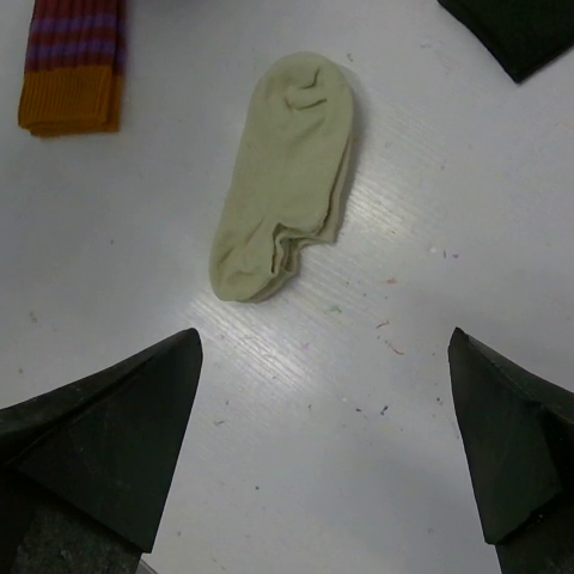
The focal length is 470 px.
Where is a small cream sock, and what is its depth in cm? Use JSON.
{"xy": [284, 200], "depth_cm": 29.6}
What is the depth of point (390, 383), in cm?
28.7
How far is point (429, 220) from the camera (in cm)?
28.7
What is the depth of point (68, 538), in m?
0.079
